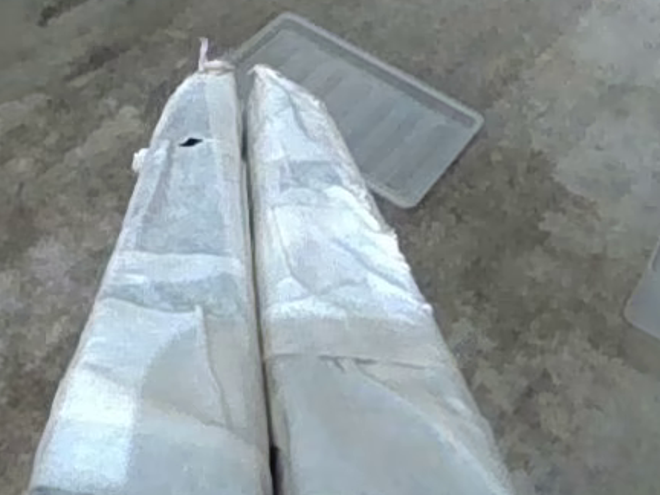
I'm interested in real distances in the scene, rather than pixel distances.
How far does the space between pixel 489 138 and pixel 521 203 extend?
0.317ft

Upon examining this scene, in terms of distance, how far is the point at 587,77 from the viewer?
125.7cm

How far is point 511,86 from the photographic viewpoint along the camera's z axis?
1.210 m

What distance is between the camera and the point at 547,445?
90.6cm

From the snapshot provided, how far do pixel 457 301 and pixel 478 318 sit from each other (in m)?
0.024

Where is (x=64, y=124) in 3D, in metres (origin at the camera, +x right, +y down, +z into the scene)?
(-0.278, -0.128, 0.999)

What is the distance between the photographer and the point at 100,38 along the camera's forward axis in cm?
109.4

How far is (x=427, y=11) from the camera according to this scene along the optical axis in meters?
1.269

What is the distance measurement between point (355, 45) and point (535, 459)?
53.5 centimetres

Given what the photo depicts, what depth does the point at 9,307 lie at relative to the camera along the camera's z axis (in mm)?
848

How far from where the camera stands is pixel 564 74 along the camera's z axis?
1.251 metres

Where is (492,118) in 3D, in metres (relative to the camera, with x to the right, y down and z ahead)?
(0.178, -0.149, 1.165)

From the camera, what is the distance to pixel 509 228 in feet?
3.468

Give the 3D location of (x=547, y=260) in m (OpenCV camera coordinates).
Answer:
(0.209, 0.010, 1.043)

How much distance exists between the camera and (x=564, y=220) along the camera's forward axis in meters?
1.083
